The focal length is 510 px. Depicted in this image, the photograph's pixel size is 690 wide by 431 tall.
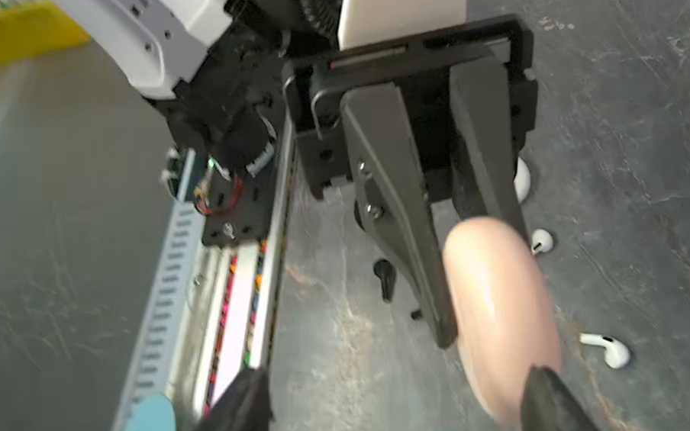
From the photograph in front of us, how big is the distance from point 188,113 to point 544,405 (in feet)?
1.338

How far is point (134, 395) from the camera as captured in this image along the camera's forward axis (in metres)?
0.506

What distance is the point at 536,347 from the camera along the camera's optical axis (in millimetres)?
130

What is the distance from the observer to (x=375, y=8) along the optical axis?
0.175 meters

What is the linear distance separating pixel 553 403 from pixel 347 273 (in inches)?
15.38

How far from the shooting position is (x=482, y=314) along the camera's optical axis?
0.135 meters

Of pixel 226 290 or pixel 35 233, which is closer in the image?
pixel 226 290

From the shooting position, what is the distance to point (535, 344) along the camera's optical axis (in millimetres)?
130

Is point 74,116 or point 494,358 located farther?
point 74,116

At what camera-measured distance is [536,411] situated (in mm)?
87

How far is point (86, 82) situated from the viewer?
0.728 meters

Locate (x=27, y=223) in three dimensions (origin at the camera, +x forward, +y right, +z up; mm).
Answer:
(647, -364, 0)

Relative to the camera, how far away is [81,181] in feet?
2.123

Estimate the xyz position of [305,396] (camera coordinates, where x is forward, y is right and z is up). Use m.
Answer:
(0.447, -0.028, -0.128)

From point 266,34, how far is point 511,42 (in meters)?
0.155

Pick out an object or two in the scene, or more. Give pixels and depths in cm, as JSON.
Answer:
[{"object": "white earbud", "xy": [612, 348], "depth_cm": 36.5}, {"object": "peach charging case", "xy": [499, 313], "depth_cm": 13.2}]

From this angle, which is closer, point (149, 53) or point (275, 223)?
point (149, 53)

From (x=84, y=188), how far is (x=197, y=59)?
0.296m
